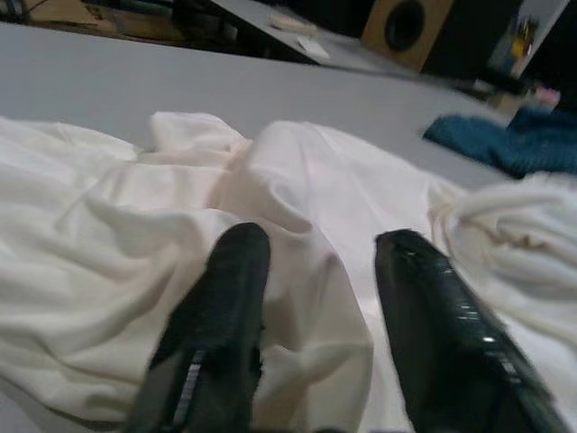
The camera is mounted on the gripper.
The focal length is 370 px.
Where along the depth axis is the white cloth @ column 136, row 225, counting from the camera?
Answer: 13.1cm
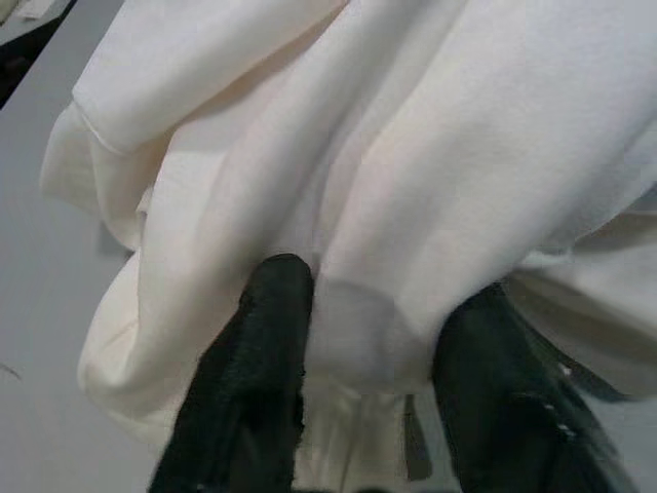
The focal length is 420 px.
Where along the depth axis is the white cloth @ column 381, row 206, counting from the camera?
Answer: 7.4cm
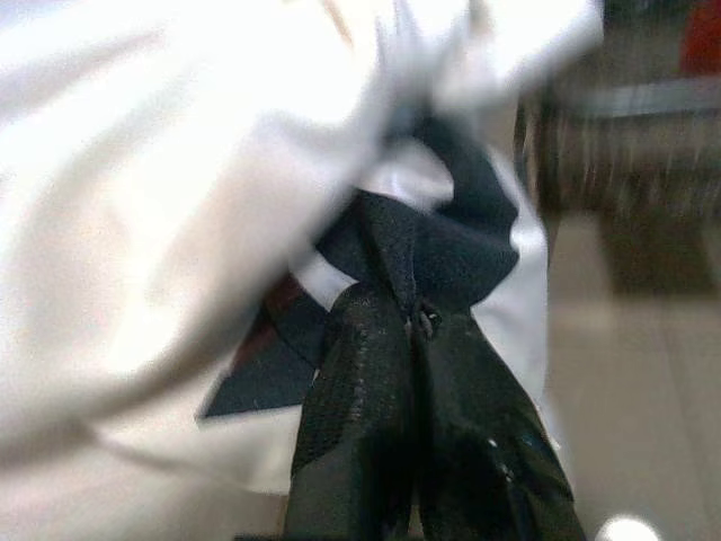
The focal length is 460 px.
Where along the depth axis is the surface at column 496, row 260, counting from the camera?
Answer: 11.0cm
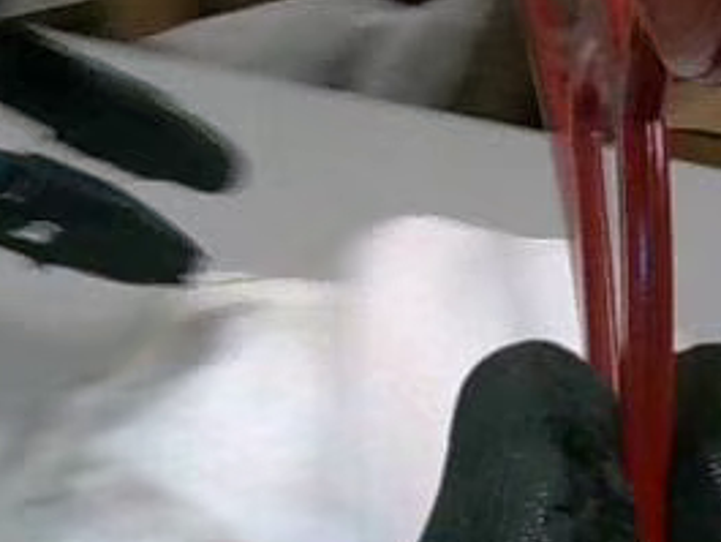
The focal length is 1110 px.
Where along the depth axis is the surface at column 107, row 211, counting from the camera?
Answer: 30.7cm
